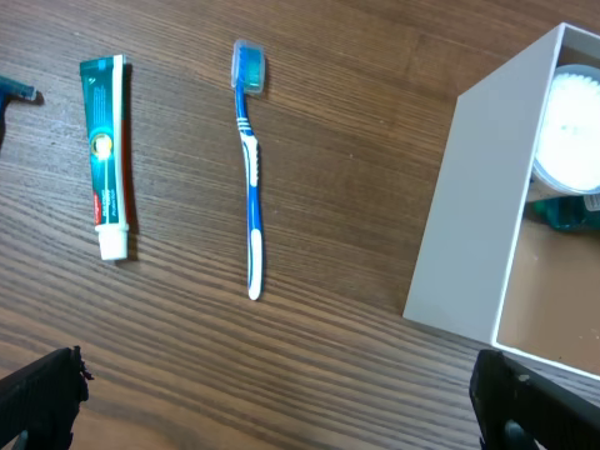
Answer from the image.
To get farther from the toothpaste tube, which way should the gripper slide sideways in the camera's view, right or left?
Right
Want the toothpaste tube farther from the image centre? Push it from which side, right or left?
Right
